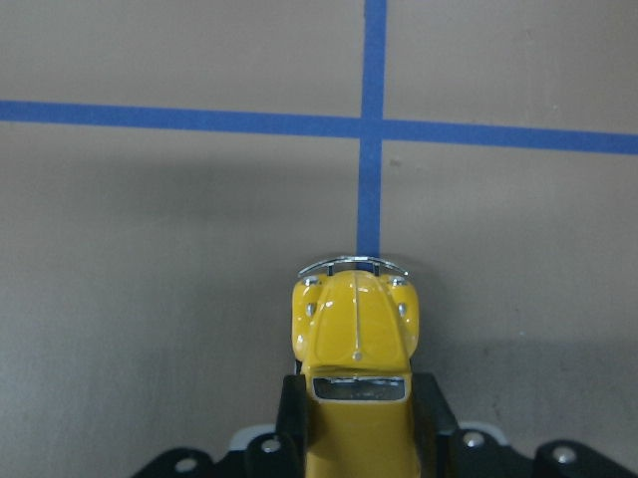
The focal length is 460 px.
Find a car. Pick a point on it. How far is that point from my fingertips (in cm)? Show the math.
Where the fingertips would meet: at (357, 406), depth ≈ 16.0 cm
Car: at (355, 303), depth ≈ 15.3 cm
Ahead = object depth − fingertip depth = 15.3 − 16.0 = -0.7 cm
Right of the fingertips ≈ -0.1 cm
Down from the fingertips ≈ -3.7 cm
Total distance = √(ahead² + right² + down²) = √((-0.7)² + (-0.1)² + (-3.7)²) = 3.8 cm
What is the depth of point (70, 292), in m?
0.195
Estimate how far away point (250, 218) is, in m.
0.202
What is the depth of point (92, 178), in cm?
20.4
